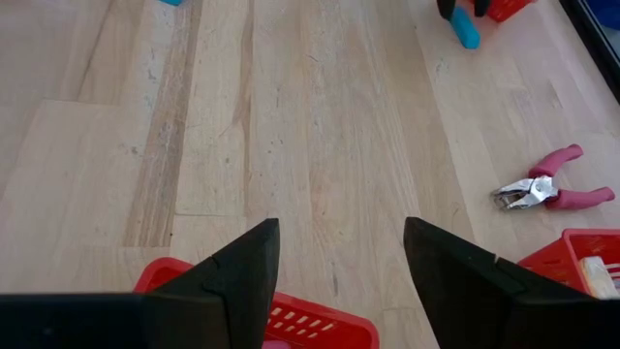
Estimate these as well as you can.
If you rotated this photo by 180 degrees, would the pink handle at 545,169 be the lower of the two, compared with the blue Ticonderoga eraser at 468,34? -> No
If the image is covered over from the bottom upward, is the pink-handled pliers at 533,190 hidden before the blue Ticonderoga eraser at 468,34? -> Yes
Would the pink-handled pliers at 533,190 get closer to the centre if the camera's view shifted left? -> No
Suppose the blue Ticonderoga eraser at 468,34 and a cup placed at the exact middle of the image trade positions. Which way does the blue Ticonderoga eraser at 468,34 travel, right or left? -> Left
